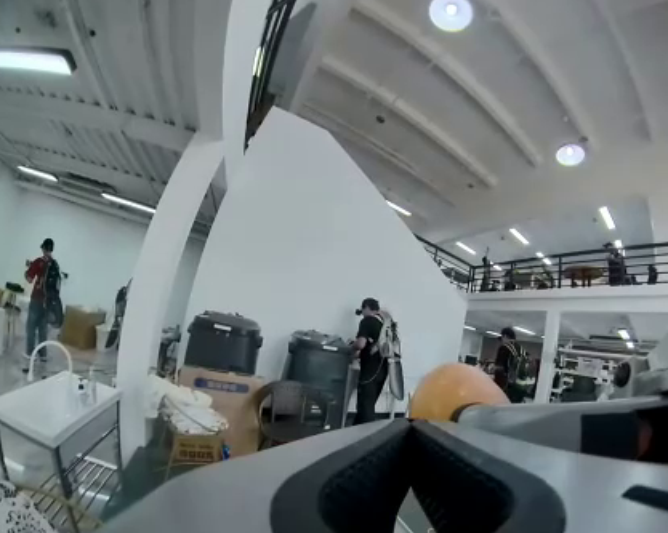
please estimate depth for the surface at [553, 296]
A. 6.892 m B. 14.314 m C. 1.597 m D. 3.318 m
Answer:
D. 3.318 m
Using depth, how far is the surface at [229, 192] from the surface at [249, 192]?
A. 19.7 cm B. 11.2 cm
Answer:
A. 19.7 cm
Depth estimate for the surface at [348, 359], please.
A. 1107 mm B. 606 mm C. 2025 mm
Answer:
C. 2025 mm
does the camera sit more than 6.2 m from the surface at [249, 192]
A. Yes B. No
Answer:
B. No
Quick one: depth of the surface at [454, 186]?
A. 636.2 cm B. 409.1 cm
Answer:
A. 636.2 cm
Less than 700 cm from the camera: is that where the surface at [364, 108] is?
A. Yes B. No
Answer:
A. Yes
